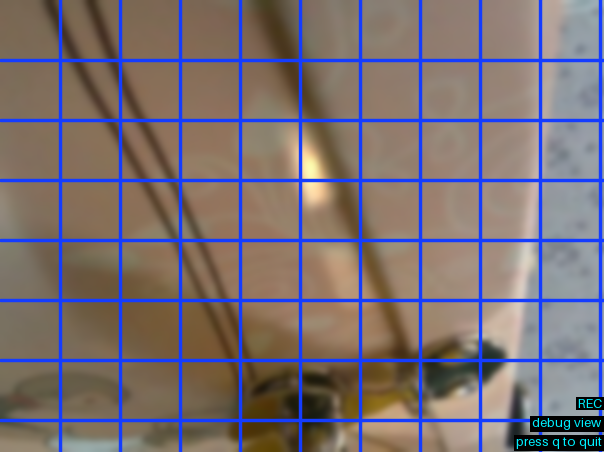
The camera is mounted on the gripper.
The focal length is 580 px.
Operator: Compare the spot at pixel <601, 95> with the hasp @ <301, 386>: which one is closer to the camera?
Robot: The hasp @ <301, 386>
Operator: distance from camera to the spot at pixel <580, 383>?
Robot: Roughly 62.6cm
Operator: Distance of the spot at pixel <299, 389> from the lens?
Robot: Roughly 7.3cm
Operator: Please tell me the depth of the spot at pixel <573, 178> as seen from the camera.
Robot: Roughly 65.6cm
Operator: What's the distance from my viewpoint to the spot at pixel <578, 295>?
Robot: Roughly 63.9cm
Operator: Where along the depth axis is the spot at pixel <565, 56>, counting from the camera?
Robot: Roughly 67.5cm
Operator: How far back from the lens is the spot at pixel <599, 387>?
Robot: Roughly 62.0cm
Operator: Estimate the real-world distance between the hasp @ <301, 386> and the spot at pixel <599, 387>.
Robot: Roughly 66.0cm
